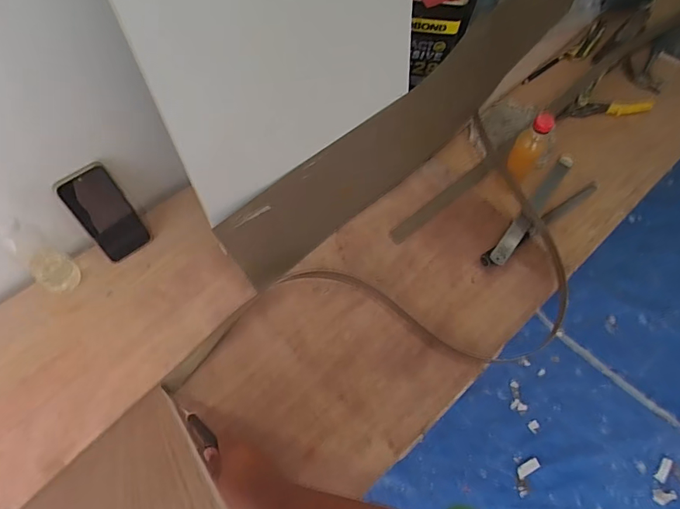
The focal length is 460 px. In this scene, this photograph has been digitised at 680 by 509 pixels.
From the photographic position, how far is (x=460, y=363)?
28.32 inches

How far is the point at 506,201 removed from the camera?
2.873 feet

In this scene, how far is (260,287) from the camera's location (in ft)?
2.52

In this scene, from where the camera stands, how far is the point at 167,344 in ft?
2.38

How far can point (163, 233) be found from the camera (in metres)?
0.82

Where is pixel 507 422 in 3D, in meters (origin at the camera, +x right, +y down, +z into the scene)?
(0.456, 0.457, 1.262)

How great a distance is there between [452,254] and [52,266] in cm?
66.3

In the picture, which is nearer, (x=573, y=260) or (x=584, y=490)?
(x=573, y=260)

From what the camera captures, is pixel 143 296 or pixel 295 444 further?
pixel 143 296

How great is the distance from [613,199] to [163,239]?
85.7cm

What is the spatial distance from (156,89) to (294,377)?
1.456 ft

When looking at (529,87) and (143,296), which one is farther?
(529,87)

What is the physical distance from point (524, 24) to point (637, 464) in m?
1.14

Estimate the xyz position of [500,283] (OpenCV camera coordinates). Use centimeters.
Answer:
(27.7, 5.1, 80.2)

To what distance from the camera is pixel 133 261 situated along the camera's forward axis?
79.4 centimetres

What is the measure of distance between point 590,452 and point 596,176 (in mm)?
752

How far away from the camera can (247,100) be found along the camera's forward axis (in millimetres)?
668

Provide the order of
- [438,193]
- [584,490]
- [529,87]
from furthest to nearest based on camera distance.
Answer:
[584,490] → [529,87] → [438,193]

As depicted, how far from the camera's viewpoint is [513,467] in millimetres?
1203

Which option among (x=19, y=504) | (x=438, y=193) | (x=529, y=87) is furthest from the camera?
(x=529, y=87)

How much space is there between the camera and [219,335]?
73.1 cm

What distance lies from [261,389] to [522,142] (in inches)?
23.89

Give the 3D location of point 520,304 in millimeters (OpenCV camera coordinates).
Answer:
(306, 85, 786)
